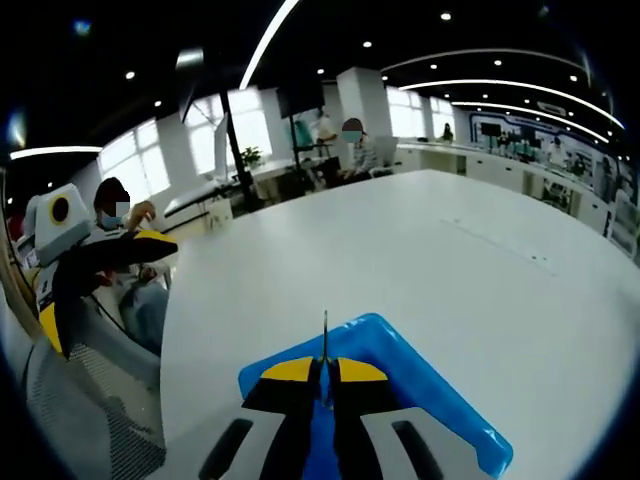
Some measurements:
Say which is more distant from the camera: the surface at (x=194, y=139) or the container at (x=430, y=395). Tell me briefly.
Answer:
The more distant is the surface at (x=194, y=139).
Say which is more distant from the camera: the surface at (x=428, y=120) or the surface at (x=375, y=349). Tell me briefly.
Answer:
The more distant is the surface at (x=428, y=120).
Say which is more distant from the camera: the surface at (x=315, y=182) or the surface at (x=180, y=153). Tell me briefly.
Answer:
The more distant is the surface at (x=180, y=153).
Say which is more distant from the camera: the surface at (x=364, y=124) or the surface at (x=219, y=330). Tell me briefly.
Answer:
The more distant is the surface at (x=364, y=124).
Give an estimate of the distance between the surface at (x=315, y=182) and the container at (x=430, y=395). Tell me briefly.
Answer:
Approximately 2.29 m.
